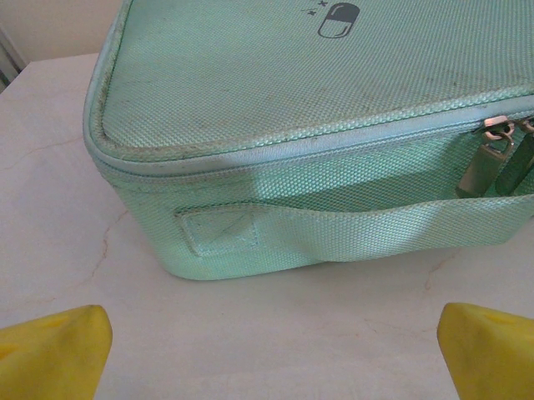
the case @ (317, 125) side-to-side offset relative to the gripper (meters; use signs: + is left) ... -0.015
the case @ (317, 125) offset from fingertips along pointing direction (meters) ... 0.040
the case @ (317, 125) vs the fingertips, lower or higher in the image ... higher
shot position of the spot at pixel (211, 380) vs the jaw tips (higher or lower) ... lower
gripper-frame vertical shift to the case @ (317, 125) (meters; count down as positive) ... -0.047
